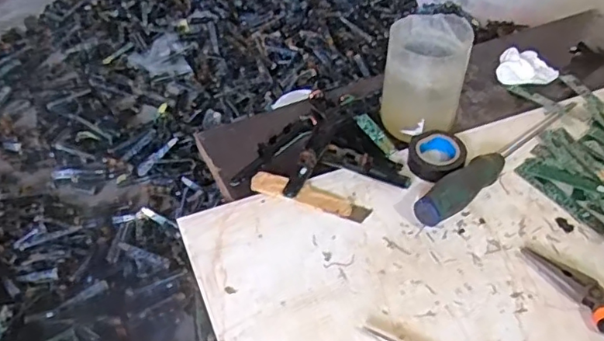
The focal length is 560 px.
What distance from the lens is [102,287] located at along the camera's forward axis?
2.949ft

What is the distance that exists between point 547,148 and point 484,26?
870 millimetres

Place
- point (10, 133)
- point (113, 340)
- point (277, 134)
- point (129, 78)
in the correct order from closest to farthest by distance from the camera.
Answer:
point (277, 134) < point (113, 340) < point (10, 133) < point (129, 78)

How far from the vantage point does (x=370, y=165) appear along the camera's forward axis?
51.3 cm

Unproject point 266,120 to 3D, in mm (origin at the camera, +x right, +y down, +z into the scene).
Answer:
(-37, -51, 582)

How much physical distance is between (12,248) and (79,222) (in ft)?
0.36

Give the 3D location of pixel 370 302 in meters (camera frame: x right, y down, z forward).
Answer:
(0.051, 0.099, 0.423)

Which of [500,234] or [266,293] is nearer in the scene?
[266,293]

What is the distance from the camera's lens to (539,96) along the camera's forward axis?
594mm

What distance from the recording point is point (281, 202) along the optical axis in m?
0.48

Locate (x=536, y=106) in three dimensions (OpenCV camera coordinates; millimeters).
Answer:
(244, -67, 584)

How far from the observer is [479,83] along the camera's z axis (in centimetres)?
63.2

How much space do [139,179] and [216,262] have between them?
685 mm

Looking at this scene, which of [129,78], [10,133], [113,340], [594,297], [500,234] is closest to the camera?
[594,297]

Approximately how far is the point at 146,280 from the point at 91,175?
0.29m

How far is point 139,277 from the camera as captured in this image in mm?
911

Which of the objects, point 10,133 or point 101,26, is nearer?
point 10,133

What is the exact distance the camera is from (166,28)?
1388 millimetres

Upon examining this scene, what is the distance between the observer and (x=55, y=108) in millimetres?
1201

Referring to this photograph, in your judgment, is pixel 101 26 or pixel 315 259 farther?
pixel 101 26

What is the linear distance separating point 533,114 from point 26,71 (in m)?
1.14

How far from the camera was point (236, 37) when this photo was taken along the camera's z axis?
135.3 centimetres

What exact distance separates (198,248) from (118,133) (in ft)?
2.50
